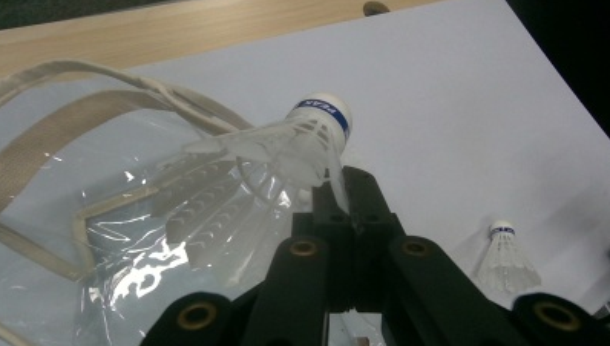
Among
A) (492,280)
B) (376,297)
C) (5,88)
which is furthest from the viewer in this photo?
(492,280)

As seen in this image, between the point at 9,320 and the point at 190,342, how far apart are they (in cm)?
34.6

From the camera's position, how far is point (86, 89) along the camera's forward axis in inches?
14.30

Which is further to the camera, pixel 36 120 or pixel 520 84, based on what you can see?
pixel 520 84

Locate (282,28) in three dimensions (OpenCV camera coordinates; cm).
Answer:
(-3.2, -20.7, 47.6)

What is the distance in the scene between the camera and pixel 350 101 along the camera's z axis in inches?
17.18

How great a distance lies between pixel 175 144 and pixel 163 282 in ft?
0.473

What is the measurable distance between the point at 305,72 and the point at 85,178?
279mm

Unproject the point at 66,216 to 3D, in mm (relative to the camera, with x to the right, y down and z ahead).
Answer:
(-227, 42, 317)

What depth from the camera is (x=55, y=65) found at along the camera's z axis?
20.7 centimetres

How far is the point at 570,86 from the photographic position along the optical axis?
599mm

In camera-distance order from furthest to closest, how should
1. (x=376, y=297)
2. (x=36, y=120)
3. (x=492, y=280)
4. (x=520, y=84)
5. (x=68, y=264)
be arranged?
(x=520, y=84), (x=492, y=280), (x=36, y=120), (x=68, y=264), (x=376, y=297)

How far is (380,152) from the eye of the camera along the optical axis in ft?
1.382

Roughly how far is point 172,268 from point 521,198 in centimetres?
44.6

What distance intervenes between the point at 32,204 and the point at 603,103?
87.2cm

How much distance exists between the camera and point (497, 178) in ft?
1.474

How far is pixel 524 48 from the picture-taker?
0.557 metres

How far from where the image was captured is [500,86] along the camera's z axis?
512 millimetres

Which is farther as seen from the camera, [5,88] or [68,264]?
[68,264]

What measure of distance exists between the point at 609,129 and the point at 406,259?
73.8 centimetres

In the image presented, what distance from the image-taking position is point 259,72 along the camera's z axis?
41.9 centimetres

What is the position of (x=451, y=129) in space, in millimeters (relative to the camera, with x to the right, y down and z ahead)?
(204, -61, 461)
